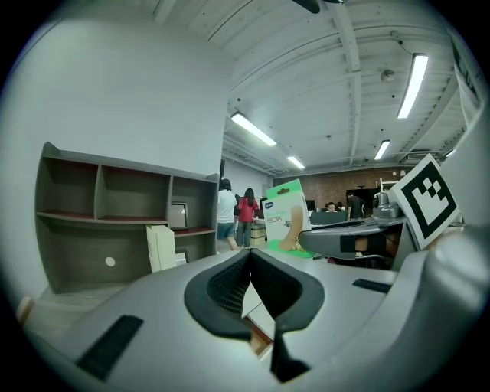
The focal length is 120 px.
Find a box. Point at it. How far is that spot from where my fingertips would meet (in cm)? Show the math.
Where the fingertips would meet: at (254, 247), depth ≈ 11.0 cm
Box: at (286, 218), depth ≈ 17.3 cm
Ahead = object depth - fingertip depth = 17.3 - 11.0 = 6.3 cm
Right of the fingertips ≈ 5.4 cm
Down from the fingertips ≈ -1.5 cm
Straight-line distance = sqrt(ahead^2 + right^2 + down^2) = sqrt(6.3^2 + 5.4^2 + (-1.5)^2) = 8.4 cm
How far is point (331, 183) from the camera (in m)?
4.186
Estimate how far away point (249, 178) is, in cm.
471.9
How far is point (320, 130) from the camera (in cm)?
227.4
